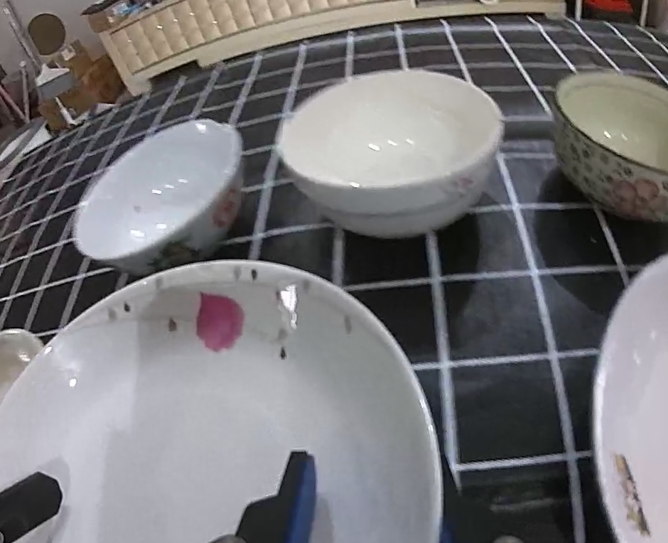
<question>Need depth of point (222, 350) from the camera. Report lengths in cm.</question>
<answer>15.8</answer>
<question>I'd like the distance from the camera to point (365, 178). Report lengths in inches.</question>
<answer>10.0</answer>
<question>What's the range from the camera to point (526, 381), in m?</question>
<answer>0.169</answer>
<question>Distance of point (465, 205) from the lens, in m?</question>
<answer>0.201</answer>
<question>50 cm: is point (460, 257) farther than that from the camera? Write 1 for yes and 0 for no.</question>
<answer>0</answer>
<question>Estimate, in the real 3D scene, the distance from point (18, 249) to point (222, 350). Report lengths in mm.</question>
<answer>345</answer>
